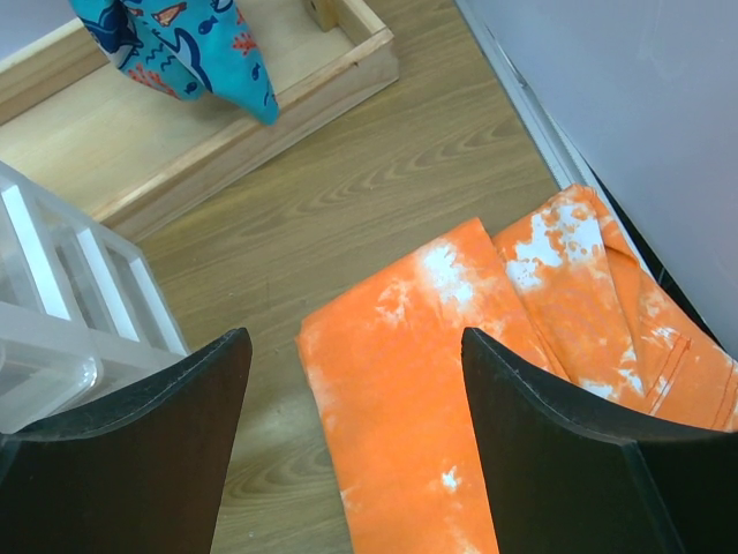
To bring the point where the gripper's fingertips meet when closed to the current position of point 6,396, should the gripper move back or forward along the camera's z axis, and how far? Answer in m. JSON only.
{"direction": "forward", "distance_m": 0.060}

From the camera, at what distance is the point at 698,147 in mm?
329

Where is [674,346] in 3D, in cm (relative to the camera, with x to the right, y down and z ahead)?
(22.4, 5.0, 33.2)

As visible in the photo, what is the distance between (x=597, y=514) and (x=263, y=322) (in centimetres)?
35.4

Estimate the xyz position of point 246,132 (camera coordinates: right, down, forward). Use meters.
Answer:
(-0.111, -0.130, 0.397)

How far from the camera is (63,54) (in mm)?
471

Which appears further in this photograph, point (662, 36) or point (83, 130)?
point (83, 130)

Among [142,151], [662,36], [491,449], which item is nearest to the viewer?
[491,449]

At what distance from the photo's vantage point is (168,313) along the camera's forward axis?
0.40 meters

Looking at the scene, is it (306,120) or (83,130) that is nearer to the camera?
(306,120)

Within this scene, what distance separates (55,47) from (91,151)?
0.11 metres

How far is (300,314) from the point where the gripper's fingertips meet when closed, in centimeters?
24.9

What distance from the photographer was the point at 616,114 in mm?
392

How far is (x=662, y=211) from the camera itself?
388mm

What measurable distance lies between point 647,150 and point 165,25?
1.248ft

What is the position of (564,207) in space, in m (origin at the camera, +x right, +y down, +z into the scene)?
(0.151, -0.057, 0.354)

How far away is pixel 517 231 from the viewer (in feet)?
1.19

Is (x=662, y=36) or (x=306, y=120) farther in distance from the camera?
(x=306, y=120)

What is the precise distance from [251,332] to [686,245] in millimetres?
377

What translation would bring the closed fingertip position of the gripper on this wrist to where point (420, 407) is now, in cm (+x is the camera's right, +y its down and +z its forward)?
(4.1, 7.4, 18.0)

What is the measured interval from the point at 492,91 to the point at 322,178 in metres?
0.19

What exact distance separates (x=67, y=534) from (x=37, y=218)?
0.29 meters

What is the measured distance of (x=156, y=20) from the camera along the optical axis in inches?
11.45

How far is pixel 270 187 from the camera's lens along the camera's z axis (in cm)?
43.4

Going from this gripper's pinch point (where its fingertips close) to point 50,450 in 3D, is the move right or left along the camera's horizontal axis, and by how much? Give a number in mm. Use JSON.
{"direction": "left", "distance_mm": 36}

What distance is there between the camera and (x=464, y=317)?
33.8 centimetres

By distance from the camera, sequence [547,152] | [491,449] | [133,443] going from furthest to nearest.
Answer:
1. [547,152]
2. [491,449]
3. [133,443]
